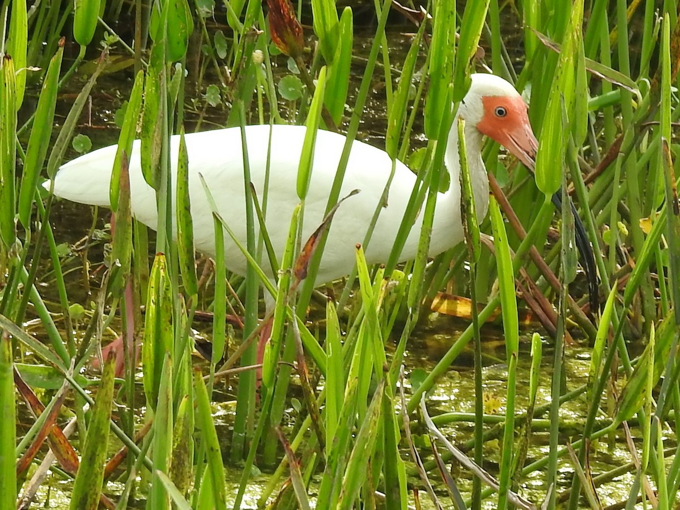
**I'd like the distance from the camera to the bird. Answer in m. Round it. Tell me briefly.**
The bird lies at roughly 1.4 m from the camera.

**How much extra distance from the camera does the point at (369, 194) have compared with the point at (5, 109) in m? Round it. Use a full sentence.**
The front-to-back separation from the point at (5, 109) back to the point at (369, 194) is 0.5 m.

**Camera distance of the point at (222, 177) in m? Round it. Use a full sentence.**
In this image, the depth of the point at (222, 177) is roughly 1.4 m.

**How much is the distance from the point at (5, 109) to the bird at (282, 196) in m? Round it. Use a full sentence.**
The estimated distance from the bird at (282, 196) to the point at (5, 109) is 0.5 m.

**At what distance from the camera does the point at (160, 334) appear in m? Round it. Use a full sentence.**
The photo places the point at (160, 334) at a depth of 0.9 m.

**how far is it the point at (222, 177) to the point at (160, 334)
Answer in m. Round it. Use a full sentence.**
The distance from the point at (222, 177) to the point at (160, 334) is 0.5 m.

